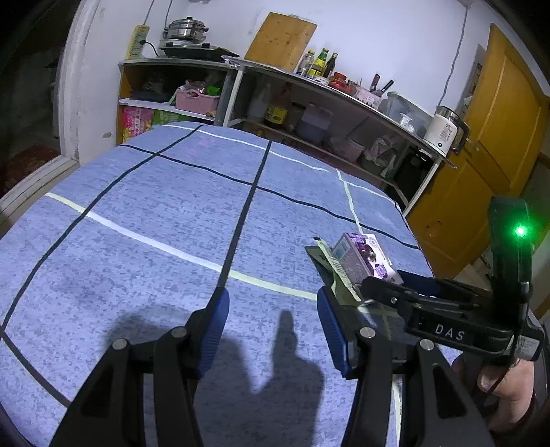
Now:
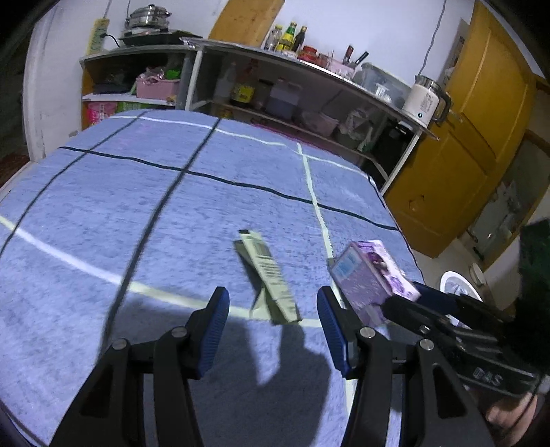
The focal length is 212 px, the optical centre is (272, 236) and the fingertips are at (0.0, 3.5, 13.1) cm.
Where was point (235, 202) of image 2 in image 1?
[301, 216]
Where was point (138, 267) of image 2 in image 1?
[235, 259]
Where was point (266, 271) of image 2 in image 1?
[336, 268]
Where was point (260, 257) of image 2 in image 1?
[331, 258]
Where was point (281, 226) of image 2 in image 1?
[337, 239]
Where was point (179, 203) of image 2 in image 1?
[259, 212]
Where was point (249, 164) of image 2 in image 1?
[304, 185]
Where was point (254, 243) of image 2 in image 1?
[325, 247]
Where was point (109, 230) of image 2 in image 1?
[200, 227]
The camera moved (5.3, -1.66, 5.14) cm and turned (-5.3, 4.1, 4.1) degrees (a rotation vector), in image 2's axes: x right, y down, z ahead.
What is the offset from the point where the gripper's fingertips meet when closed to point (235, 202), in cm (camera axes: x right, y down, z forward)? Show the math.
In image 1: (301, 216)
Lens distortion: small
Corrected for the turn = (301, 216) rotated by (5.3, -4.1, -4.1) degrees = (284, 195)
Parallax in x = 284 - 235 = 49 px
Pixels from centre = 284 - 272 = 12 px
Depth = (focal length * move right - pixels from centre * move ahead) / parallax = (212 * 5.3 - 12 * 5.14) / 49 = (1123.6 - 61.68) / 49 = 1061.92 / 49 = 21.7 cm
Right of the camera = (x - centre x) * depth / focal length = (235 - 272) * 21.7 / 212 = -3.8 cm
Down from the camera = (y - centre y) * depth / focal length = (202 - 236) * 21.7 / 212 = -3.5 cm
Offset = (right, down, depth) - fingertips = (-3.8, -3.5, 21.7) - (0.0, 3.5, 13.1) = (-3.8, -7.0, 8.6) cm
Between the fingers? no
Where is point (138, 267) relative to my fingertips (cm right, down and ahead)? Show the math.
In image 1: (235, 259)
Lens distortion: too large to triangulate
Depth ≈ 13.2 cm
Right of the camera ≈ -9.8 cm
Down from the camera ≈ 2.3 cm
Offset = (right, down, depth) - fingertips = (-9.8, 2.3, 13.2) - (0.0, 3.5, 13.1) = (-9.8, -1.2, 0.1) cm
Between the fingers? no
